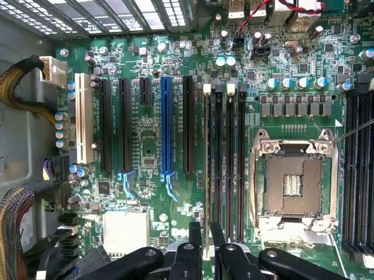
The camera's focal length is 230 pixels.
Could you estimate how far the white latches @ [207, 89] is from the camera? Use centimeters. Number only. 19.8
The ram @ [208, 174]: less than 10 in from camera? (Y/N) Y.
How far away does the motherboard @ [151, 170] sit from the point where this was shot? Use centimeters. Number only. 22.7
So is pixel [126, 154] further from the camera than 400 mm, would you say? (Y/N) N.
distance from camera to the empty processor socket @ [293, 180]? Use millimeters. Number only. 210
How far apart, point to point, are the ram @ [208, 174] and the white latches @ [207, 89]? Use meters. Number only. 0.079
